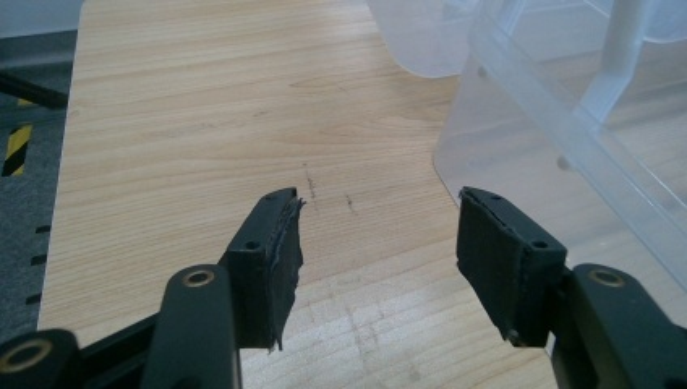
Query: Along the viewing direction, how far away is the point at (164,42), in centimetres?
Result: 30.3 cm
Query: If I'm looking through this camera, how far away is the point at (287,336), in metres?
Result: 0.176 m
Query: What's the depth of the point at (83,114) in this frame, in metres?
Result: 0.251 m
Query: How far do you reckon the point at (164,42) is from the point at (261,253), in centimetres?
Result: 30.6 cm
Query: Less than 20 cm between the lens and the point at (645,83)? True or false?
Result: false
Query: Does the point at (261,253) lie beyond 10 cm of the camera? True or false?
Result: false
